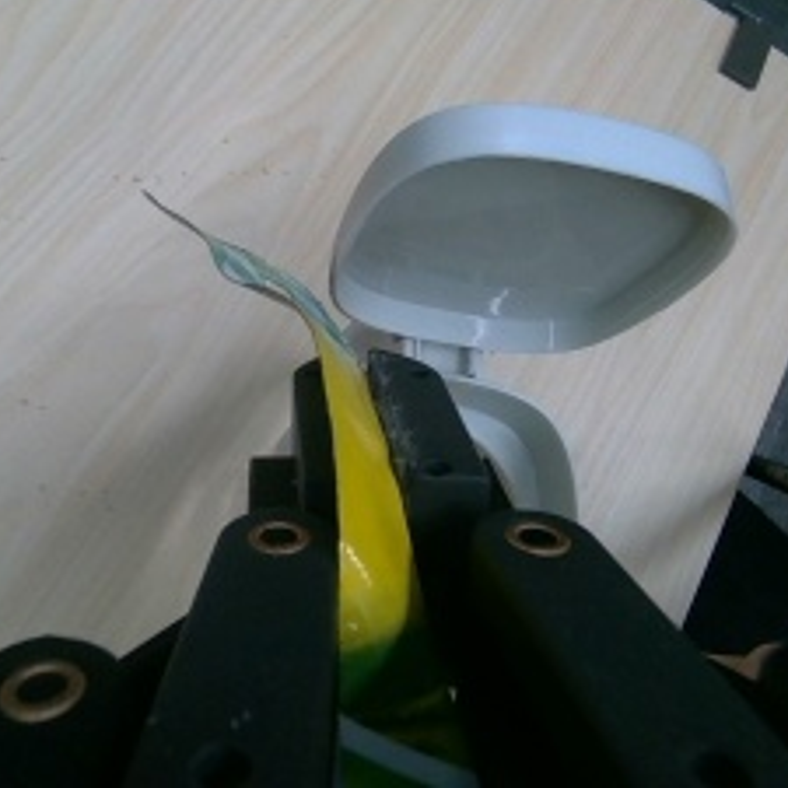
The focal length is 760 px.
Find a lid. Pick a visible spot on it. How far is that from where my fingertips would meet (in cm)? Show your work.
Where the fingertips would meet: pixel (359, 417), depth ≈ 11.4 cm
Lid: pixel (537, 222), depth ≈ 15.6 cm
Ahead = object depth - fingertip depth = 15.6 - 11.4 = 4.2 cm
Right of the fingertips ≈ 4.0 cm
Down from the fingertips ≈ -3.7 cm
Straight-line distance = sqrt(ahead^2 + right^2 + down^2) = sqrt(4.2^2 + 4.0^2 + (-3.7)^2) = 6.9 cm
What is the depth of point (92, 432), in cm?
27.6
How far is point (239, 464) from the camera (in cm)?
28.3
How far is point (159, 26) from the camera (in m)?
0.34
